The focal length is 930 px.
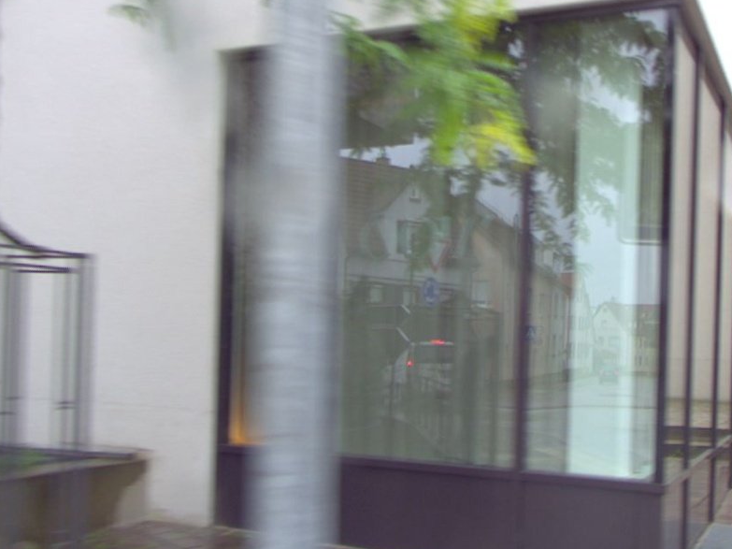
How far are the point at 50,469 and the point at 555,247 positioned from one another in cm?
407

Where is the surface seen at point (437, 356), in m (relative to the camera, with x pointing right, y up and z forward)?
(0.49, -0.54, 6.23)

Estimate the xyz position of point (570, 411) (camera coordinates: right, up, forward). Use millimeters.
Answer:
(1296, -836, 5764)

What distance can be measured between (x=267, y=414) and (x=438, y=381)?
224cm

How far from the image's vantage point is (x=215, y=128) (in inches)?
261

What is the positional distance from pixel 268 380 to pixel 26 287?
6.86 ft

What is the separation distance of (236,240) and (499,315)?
6.82 feet

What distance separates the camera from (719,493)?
23.1ft

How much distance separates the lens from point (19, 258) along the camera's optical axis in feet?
24.3

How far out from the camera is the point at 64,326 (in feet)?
23.4

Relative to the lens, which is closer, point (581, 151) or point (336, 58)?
point (336, 58)

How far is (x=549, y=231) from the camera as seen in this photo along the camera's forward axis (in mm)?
5936

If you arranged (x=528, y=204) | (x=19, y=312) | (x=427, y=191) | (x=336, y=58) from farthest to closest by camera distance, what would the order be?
(x=19, y=312)
(x=427, y=191)
(x=528, y=204)
(x=336, y=58)

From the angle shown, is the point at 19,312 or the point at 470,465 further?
the point at 19,312

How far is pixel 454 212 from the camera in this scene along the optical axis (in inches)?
247

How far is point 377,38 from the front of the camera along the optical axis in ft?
5.99

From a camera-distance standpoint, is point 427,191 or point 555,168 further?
point 427,191

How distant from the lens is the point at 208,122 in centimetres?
665

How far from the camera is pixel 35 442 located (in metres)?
7.19

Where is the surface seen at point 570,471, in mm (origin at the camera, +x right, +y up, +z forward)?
(1197, -1110, 5320)

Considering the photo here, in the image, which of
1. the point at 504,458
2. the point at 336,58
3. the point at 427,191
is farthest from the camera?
the point at 427,191

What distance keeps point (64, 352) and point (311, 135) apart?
18.7ft

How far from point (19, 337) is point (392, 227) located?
3177 millimetres
